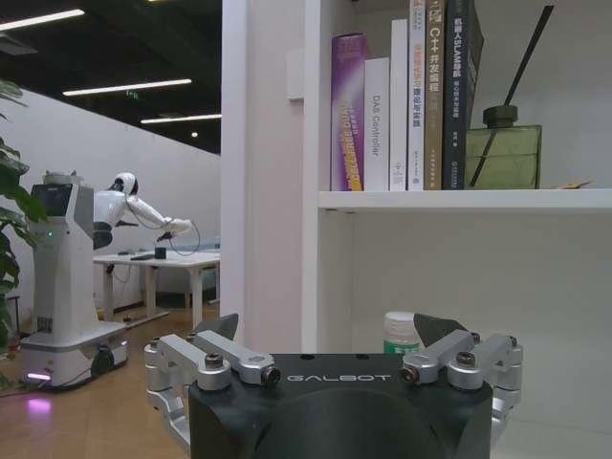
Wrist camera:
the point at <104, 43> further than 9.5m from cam no
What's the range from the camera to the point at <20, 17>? approximately 456.4cm
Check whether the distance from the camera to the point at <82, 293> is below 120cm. no
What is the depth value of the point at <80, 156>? approximately 367.4cm
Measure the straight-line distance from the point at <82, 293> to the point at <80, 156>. approximately 193.3cm
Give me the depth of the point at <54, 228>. approximately 221.9cm
